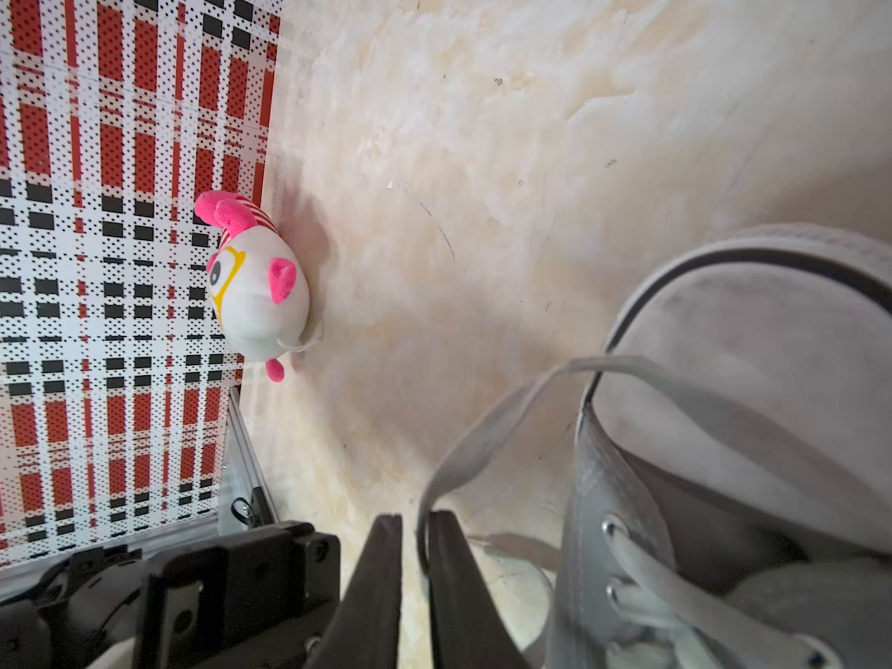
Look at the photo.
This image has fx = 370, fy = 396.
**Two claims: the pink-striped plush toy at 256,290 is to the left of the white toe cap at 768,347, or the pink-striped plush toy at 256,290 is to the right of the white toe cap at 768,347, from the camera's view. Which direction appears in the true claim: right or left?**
left

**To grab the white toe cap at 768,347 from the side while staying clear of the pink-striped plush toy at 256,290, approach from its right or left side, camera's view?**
right

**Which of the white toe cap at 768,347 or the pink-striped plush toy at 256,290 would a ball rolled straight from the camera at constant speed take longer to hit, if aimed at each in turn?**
the pink-striped plush toy

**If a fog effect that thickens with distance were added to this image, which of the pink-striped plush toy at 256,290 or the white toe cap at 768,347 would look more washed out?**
the pink-striped plush toy

